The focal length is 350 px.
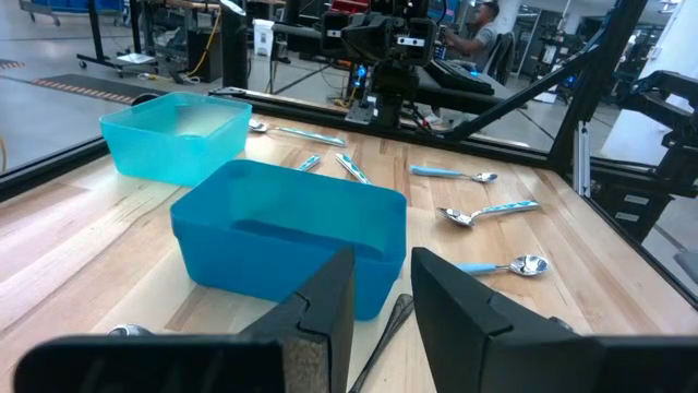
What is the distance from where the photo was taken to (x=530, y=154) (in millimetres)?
726

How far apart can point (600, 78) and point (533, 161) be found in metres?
0.182

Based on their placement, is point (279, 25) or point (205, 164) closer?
point (205, 164)

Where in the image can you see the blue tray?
[290, 236]

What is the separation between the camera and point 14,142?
7.192ft

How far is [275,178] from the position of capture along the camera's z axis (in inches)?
14.30

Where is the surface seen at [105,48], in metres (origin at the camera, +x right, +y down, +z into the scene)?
(-2.976, -1.821, 4.212)

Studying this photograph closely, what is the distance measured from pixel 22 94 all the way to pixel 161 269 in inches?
147.27

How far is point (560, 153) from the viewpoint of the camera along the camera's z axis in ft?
2.293

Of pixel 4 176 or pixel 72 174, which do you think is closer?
pixel 4 176

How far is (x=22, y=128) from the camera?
237.1 centimetres

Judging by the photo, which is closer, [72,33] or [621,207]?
[621,207]

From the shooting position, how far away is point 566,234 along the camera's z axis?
48.0cm

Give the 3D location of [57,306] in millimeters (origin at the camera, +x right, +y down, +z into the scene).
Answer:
(-214, 77, 254)

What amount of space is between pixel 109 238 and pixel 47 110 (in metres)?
3.249

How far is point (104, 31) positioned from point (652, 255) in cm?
580.5

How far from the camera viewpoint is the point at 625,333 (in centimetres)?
32.4

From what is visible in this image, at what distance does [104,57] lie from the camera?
3937 mm
